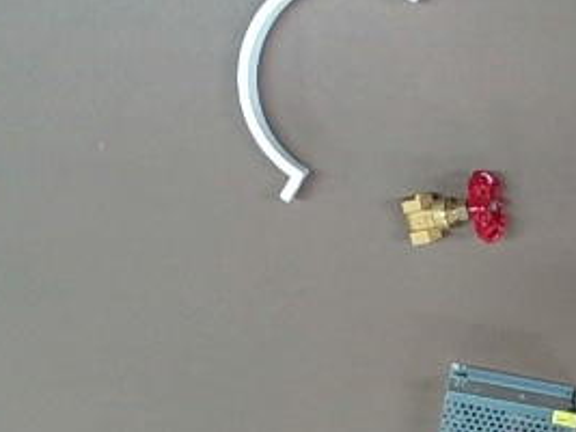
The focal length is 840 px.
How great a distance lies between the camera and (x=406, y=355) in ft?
2.144

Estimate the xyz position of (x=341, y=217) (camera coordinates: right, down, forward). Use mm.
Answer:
(43, 1, 644)

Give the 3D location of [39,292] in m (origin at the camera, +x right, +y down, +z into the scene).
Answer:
(-0.197, 0.062, 0.721)

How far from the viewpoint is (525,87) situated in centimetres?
58.8

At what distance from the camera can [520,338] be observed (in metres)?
0.627

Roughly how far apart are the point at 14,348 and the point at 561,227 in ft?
1.502

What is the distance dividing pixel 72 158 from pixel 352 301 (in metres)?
0.247

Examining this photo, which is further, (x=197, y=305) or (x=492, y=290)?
(x=197, y=305)

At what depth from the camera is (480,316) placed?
632mm

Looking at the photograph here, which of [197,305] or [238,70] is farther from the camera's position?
[197,305]

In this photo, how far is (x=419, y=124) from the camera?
2.013 ft

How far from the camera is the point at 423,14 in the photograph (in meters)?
0.596

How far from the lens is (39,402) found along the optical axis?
0.742 meters

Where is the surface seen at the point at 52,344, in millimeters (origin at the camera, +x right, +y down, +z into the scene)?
(-188, 105, 728)

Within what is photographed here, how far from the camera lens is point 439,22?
59.5 centimetres

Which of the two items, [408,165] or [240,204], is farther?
[240,204]

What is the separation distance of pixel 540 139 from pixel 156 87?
293 millimetres

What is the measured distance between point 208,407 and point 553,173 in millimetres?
336

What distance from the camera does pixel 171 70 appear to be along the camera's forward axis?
65.4cm

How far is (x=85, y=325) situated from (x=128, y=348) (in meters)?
0.040

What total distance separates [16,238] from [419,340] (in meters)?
0.334
